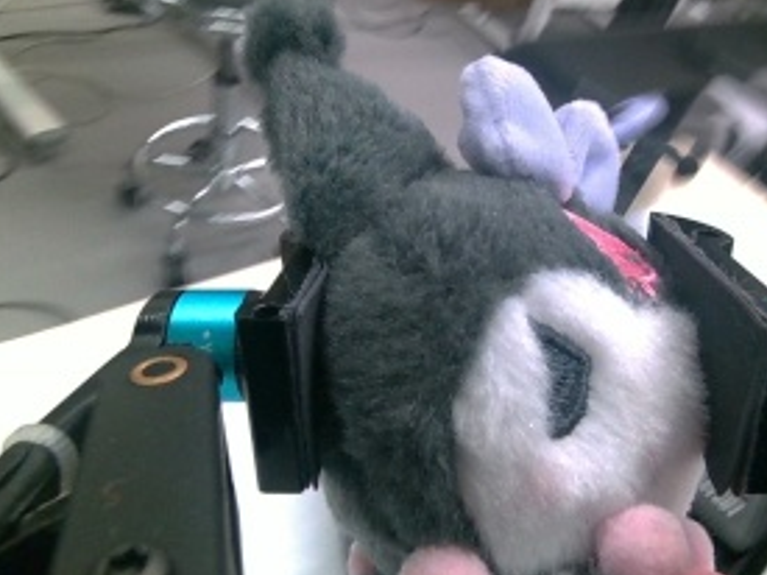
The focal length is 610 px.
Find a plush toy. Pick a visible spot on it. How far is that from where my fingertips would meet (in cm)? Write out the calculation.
Where the fingertips would meet: at (501, 290), depth: about 11.2 cm
Plush toy: at (514, 428), depth: about 7.8 cm
Forward = object depth - fingertip depth = 7.8 - 11.2 = -3.4 cm
Right of the fingertips: about -0.1 cm
Down from the fingertips: about 1.6 cm
Distance = sqrt(forward^2 + right^2 + down^2) = sqrt((-3.4)^2 + (-0.1)^2 + 1.6^2) = 3.8 cm
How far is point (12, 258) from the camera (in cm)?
102.3
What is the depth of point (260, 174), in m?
1.28
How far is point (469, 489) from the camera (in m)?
0.08
